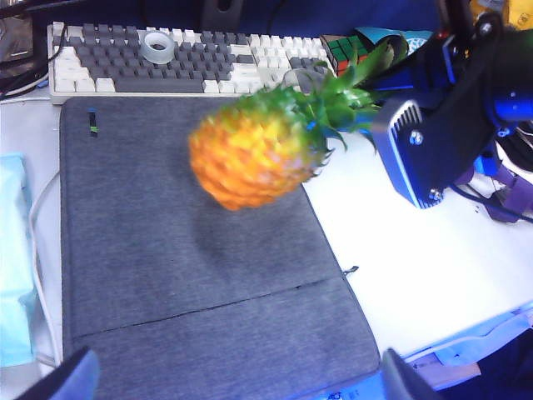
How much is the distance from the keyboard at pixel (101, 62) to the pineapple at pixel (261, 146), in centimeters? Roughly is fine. My estimate is 34 cm.
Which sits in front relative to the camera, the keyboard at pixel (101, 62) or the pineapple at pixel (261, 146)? Pretty sure it's the pineapple.
